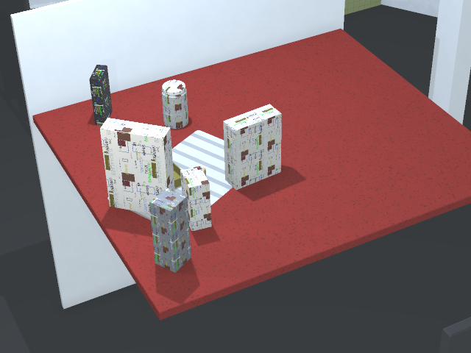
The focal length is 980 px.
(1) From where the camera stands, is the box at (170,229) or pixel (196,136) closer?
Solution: the box at (170,229)
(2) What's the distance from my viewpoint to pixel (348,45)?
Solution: approximately 12 feet
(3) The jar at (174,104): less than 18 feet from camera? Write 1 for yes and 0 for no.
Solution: 1
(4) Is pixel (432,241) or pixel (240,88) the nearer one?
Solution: pixel (240,88)
